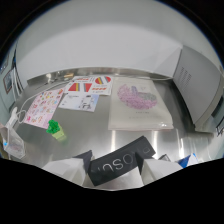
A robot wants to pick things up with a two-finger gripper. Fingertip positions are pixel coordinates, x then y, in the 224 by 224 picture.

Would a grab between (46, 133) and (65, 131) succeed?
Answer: Yes

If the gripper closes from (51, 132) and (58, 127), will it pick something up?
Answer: No

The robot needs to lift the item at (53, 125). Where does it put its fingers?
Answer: [[50, 139], [60, 120]]

